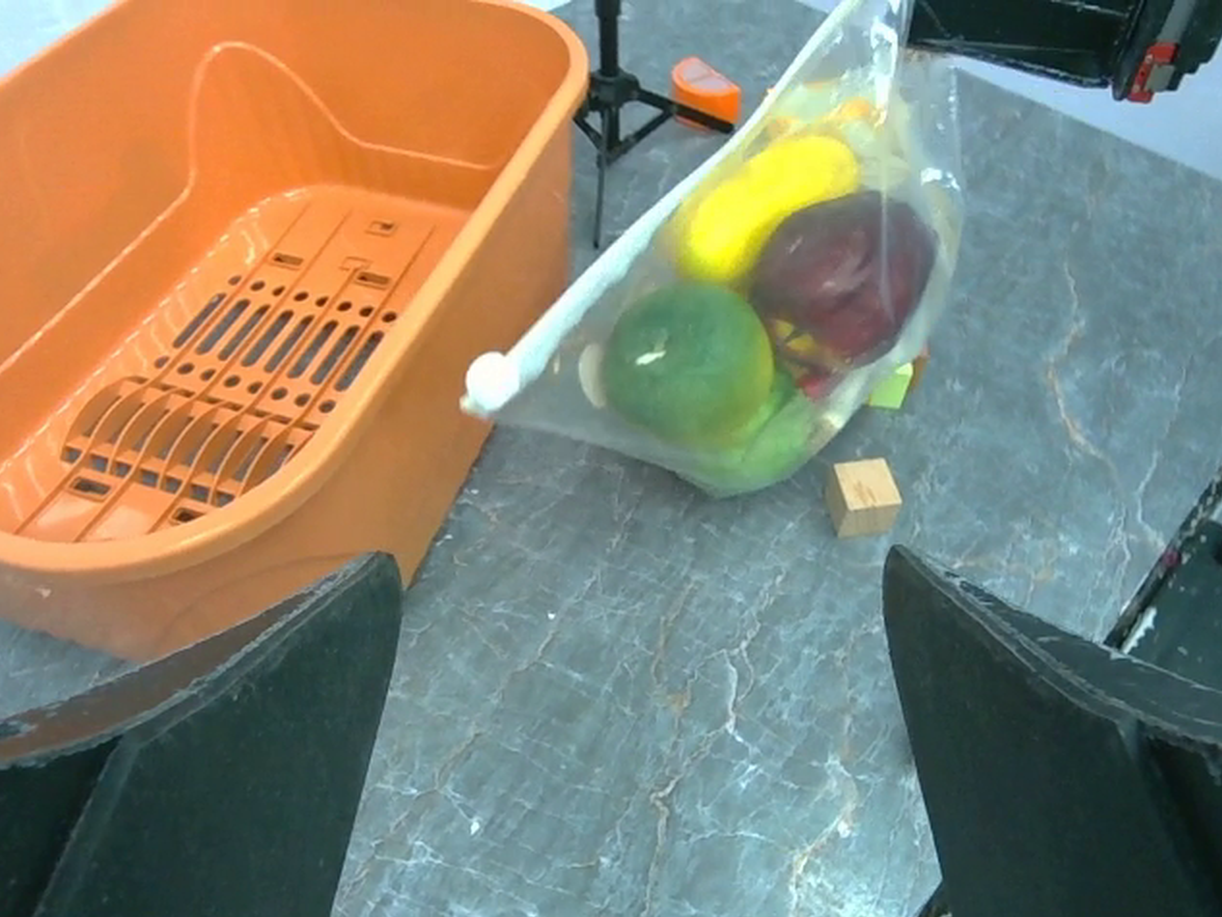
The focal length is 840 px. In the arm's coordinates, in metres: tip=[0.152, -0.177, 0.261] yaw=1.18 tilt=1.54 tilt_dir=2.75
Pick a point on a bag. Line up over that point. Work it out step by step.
Bag: pixel (765, 271)
Spot straight below the gripper: (639, 879)
Gap right in the image ≈ 0.051 m
Gap up in the image ≈ 0.190 m
Image right, in the arm's axes = (cos(yaw), sin(yaw)) = (cos(1.18), sin(1.18)) = (0.381, 0.925)
Image up, in the arm's axes = (-sin(yaw), cos(yaw)) = (-0.925, 0.381)
Move = gap right × image right + gap up × image up = 0.051 × (0.381, 0.925) + 0.190 × (-0.925, 0.381) = (-0.156, 0.120) m
Target = tip + move = (0.152, -0.177) + (-0.156, 0.120) = (-0.004, -0.057) m
Distance to move = √((-0.156)² + 0.120²) = 0.197 m
Lined up before moving (within 0.02 m)? 0.197 ≥ 0.02, so no
